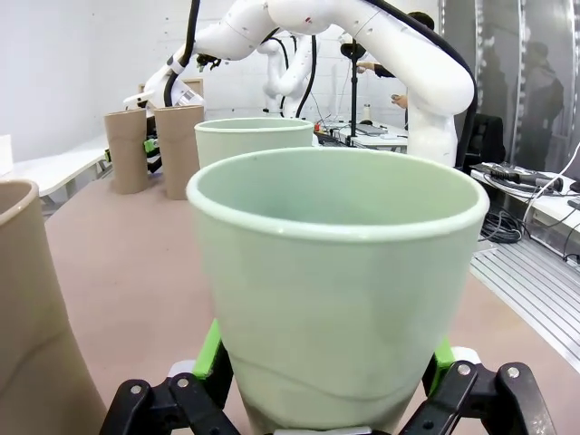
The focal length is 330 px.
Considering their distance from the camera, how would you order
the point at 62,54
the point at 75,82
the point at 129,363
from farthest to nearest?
the point at 75,82 → the point at 62,54 → the point at 129,363

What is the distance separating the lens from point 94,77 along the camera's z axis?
2414mm

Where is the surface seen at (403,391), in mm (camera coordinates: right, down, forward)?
(35, 51, 87)

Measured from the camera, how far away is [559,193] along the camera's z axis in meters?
0.77

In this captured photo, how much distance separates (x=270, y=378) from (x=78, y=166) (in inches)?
42.92

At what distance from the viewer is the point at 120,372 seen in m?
0.21

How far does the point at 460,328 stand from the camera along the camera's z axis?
0.26 m

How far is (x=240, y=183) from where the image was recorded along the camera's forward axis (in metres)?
0.12

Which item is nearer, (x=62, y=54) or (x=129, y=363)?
(x=129, y=363)

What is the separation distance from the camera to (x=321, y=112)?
2.69 meters

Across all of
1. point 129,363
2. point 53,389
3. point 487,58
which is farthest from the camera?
point 487,58

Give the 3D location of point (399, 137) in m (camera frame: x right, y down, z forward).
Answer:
(0.678, -0.539, 1.925)

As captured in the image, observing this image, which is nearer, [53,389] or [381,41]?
[53,389]

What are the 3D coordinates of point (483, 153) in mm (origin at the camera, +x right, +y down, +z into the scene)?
(1460, -531, 2153)

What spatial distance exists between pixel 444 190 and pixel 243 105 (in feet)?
10.46

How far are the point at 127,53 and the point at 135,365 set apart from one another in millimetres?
3225

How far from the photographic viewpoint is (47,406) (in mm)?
82

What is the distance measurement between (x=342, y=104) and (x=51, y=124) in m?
2.38

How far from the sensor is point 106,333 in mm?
245

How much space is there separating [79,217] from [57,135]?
6.360ft

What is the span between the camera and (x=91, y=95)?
7.800 feet

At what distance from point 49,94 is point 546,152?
12.607 feet

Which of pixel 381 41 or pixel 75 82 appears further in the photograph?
pixel 75 82
